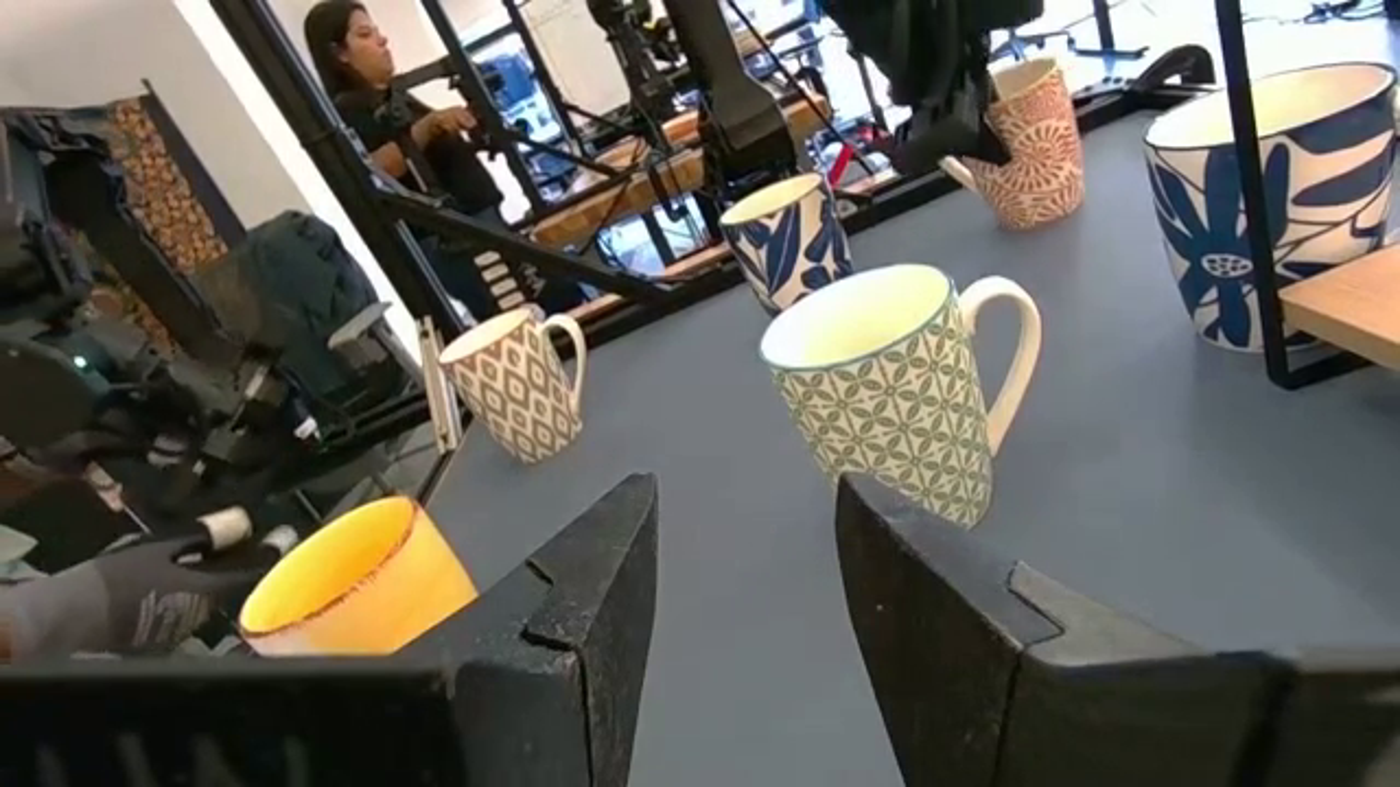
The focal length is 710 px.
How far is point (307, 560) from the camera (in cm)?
34.4
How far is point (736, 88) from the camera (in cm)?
64.9
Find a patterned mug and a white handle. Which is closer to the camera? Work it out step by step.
Patterned mug: at (784, 232), depth ~ 51.5 cm
White handle: at (994, 287), depth ~ 29.1 cm
Comparison: 29.1 < 51.5
Closer to the camera: white handle
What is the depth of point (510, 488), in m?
0.544
